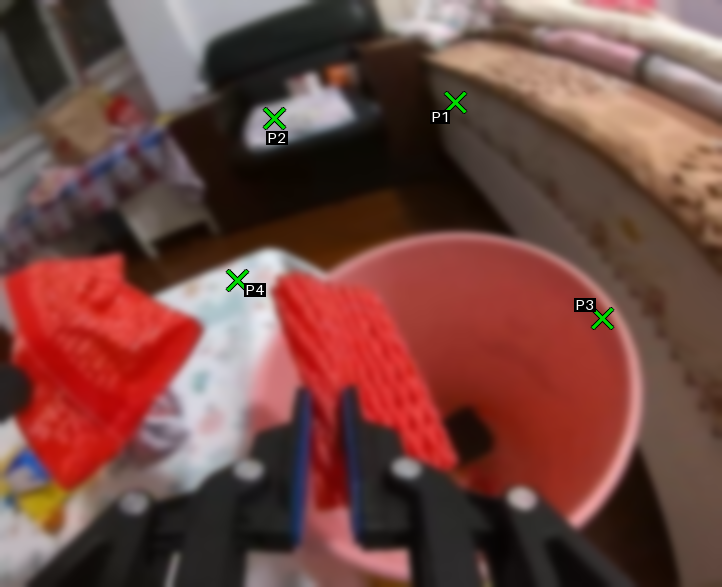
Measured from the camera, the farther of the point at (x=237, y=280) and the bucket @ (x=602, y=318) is the point at (x=237, y=280).
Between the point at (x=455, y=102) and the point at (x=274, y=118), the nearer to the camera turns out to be the point at (x=455, y=102).
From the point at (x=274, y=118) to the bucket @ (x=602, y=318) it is 1285 mm.
